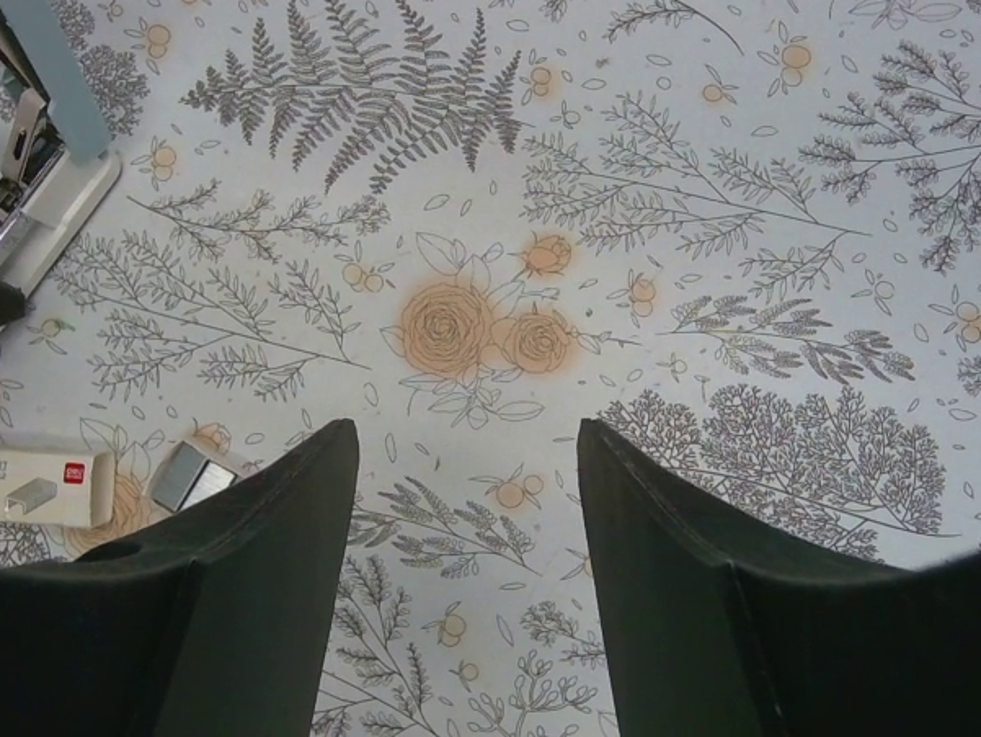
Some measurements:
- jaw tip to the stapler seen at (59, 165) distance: 9.0 inches.
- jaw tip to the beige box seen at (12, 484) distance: 8.9 inches.
